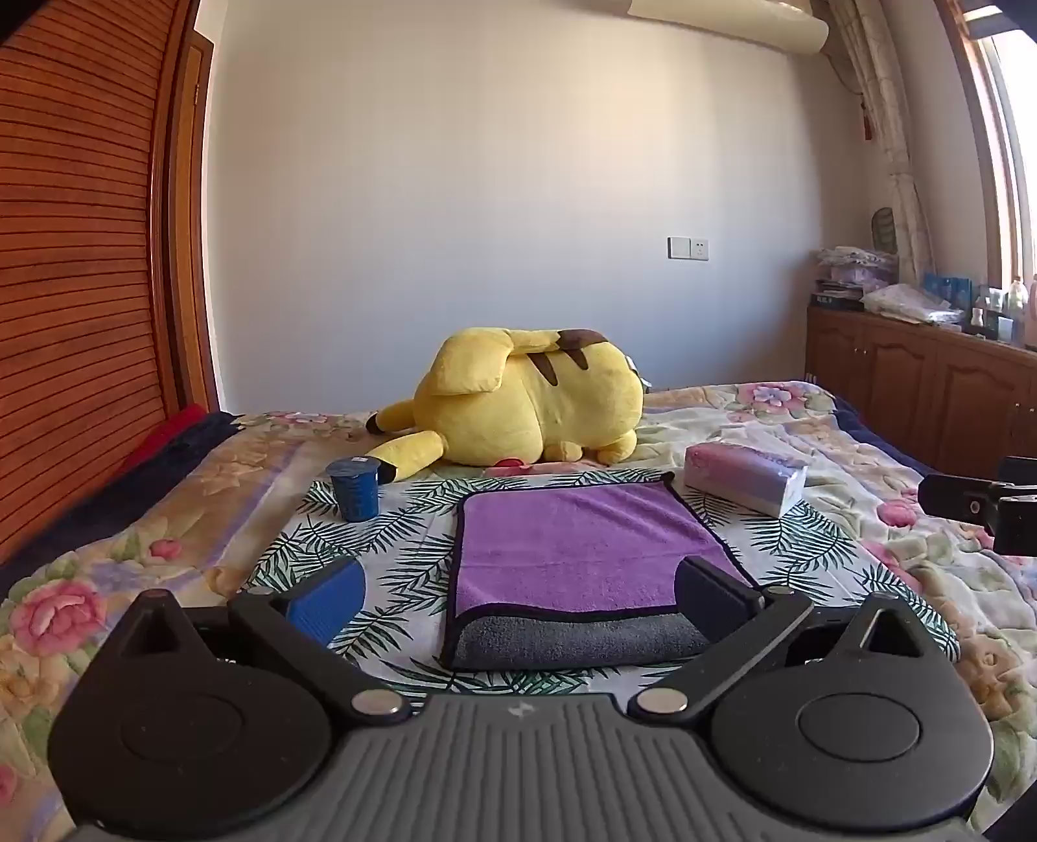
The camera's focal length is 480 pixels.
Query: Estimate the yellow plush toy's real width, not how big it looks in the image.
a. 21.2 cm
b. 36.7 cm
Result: a.
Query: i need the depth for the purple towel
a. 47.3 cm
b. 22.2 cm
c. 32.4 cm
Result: a.
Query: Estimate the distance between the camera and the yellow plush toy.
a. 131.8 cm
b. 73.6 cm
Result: b.
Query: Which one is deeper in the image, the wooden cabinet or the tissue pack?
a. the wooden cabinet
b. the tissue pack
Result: a.
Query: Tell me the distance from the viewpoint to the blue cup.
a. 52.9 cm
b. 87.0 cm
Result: a.
